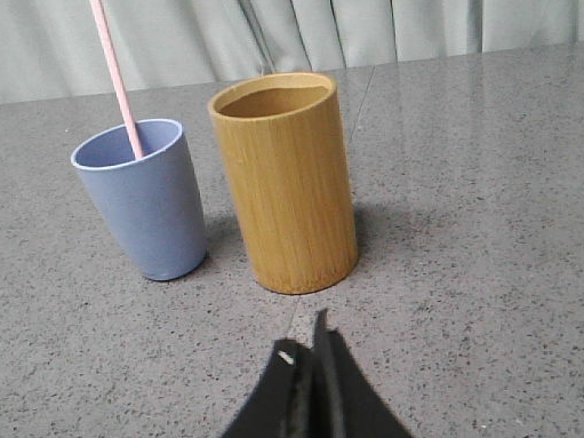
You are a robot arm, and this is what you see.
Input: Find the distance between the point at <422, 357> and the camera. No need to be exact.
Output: 32 centimetres
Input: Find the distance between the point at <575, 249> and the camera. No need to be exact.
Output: 37 centimetres
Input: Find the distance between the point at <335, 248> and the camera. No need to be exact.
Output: 38 centimetres
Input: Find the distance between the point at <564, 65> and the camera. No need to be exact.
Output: 65 centimetres
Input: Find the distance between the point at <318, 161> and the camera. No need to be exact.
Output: 34 centimetres
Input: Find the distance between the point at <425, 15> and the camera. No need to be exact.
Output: 73 centimetres
